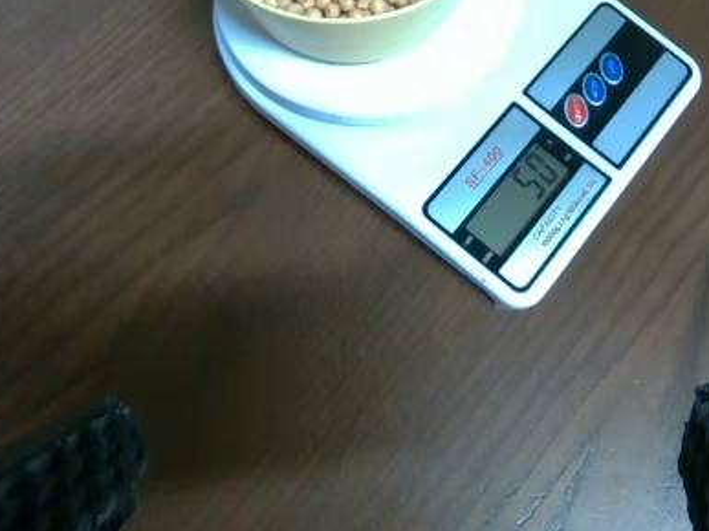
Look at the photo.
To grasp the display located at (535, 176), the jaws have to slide right.
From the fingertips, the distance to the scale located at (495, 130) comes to 18 centimetres.
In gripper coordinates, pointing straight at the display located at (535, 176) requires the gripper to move down.
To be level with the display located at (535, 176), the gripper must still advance 17 centimetres.
